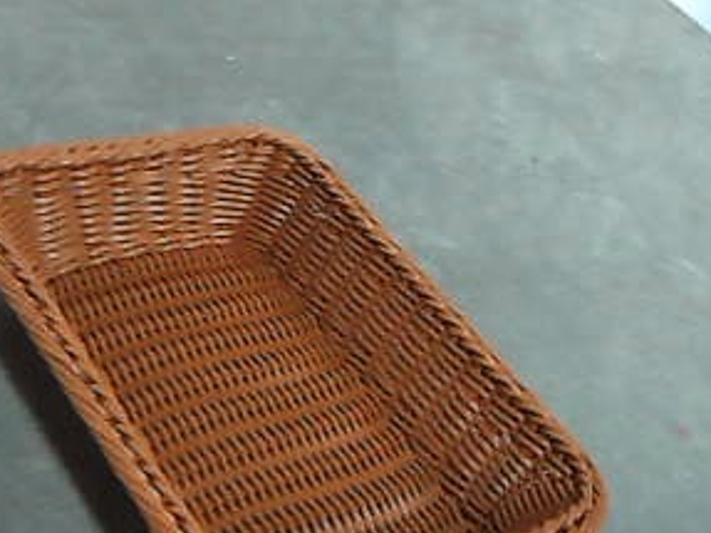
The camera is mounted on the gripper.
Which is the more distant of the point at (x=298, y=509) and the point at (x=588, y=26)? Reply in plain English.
Of the pair the point at (x=298, y=509) and the point at (x=588, y=26), the one farther out is the point at (x=588, y=26).
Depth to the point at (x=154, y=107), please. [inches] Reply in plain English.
The distance between the camera and the point at (x=154, y=107) comes out to 28.8 in.
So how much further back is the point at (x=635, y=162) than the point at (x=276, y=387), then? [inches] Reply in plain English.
Seen from the camera, the point at (x=635, y=162) lies further off than the point at (x=276, y=387) by about 12.4 in.
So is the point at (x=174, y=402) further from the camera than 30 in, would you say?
no
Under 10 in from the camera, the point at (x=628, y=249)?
no
